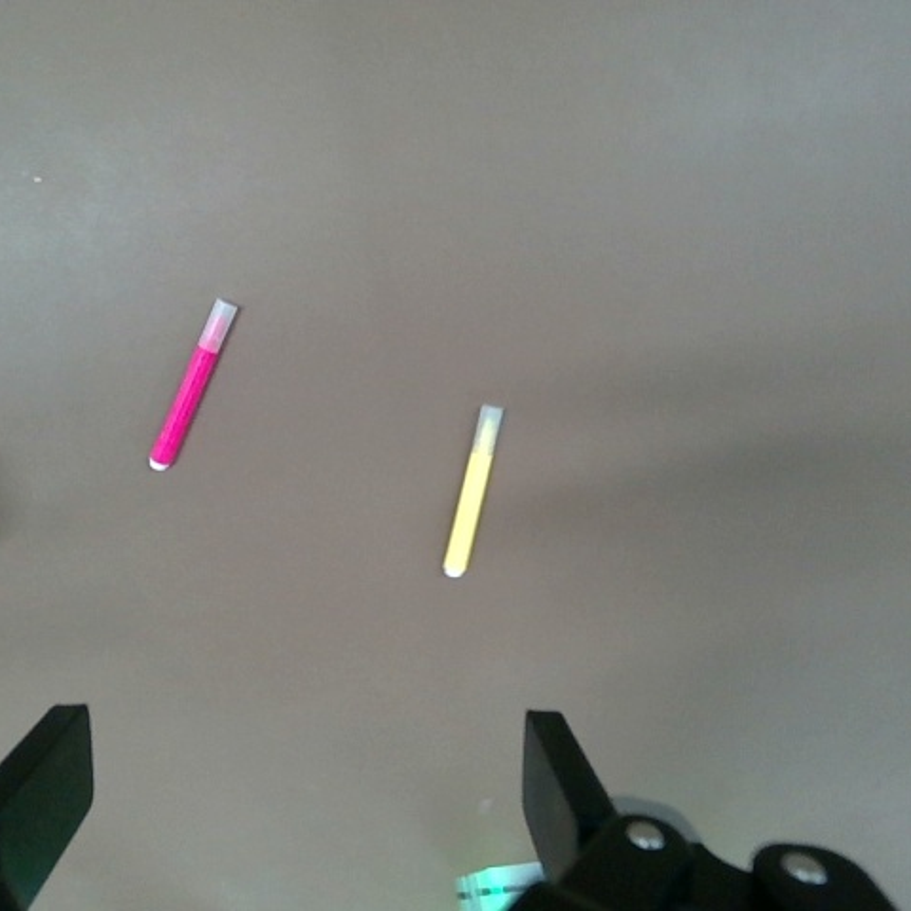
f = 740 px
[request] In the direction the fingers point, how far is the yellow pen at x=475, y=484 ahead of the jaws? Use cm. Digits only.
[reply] 38.4
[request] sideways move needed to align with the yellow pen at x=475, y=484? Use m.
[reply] right by 0.098
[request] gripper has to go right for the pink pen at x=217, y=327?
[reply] No
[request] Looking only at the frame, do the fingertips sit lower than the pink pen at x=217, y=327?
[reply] Yes
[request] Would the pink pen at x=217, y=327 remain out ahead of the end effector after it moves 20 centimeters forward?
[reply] Yes
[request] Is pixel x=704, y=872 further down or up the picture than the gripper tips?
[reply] Down
